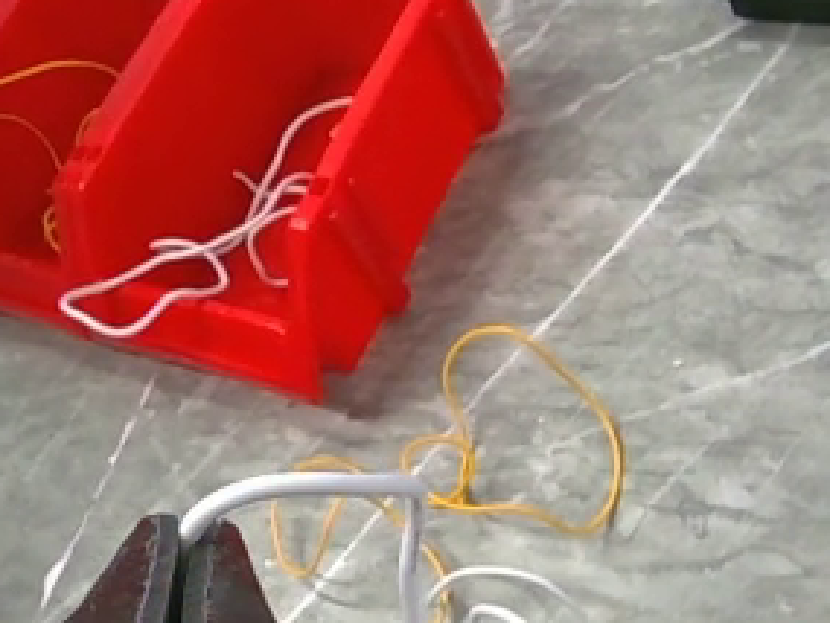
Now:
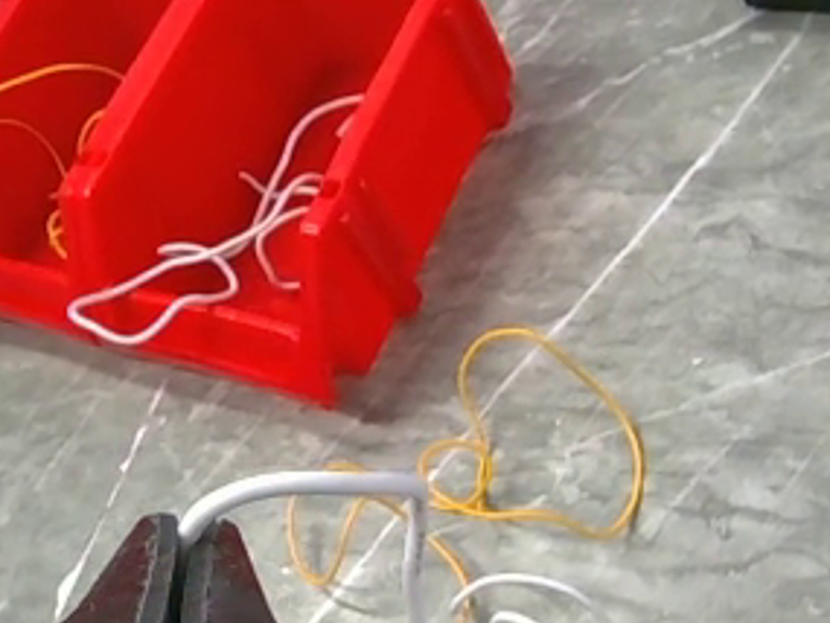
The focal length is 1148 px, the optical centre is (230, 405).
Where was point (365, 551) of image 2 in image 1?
[347, 545]
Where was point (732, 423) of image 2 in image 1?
[710, 423]
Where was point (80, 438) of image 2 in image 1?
[69, 430]
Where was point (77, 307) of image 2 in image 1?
[69, 299]
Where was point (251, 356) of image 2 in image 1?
[240, 351]
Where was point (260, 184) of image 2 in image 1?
[253, 183]
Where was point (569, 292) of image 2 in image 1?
[554, 293]
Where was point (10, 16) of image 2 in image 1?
[10, 12]
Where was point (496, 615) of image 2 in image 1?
[475, 608]
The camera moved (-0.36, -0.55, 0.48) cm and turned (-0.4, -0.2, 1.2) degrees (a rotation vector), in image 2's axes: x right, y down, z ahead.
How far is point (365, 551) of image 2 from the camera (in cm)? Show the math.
Same point in image 1: (347, 545)
Lens distortion: small
With the camera's turn undone = (347, 545) rotated by (0.4, 0.2, -1.2) degrees = (354, 534)
Disparity in y = 534 − 551 = -17 px
Pixels from centre = 534 − 405 = 129 px
Depth = (focal length × move down − pixels from centre × move ahead) / disparity = (1148 × (-0.55) − 129 × 0.48) / (-17) = (-631.4 − 61.92) / (-17) = -693.32 / (-17) = 40.8 cm
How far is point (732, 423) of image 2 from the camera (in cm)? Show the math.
Same point in image 1: (710, 423)
Lens distortion: small
With the camera's turn undone = (710, 423) rotated by (0.4, 0.2, -1.2) degrees = (715, 405)
Disparity in y = 405 − 423 = -18 px
Pixels from centre = 405 − 405 = 0 px
Depth = (focal length × move down − pixels from centre × move ahead) / disparity = (1148 × (-0.55) − 0 × 0.48) / (-18) = (-631.4 − 0) / (-18) = -631.4 / (-18) = 35.1 cm
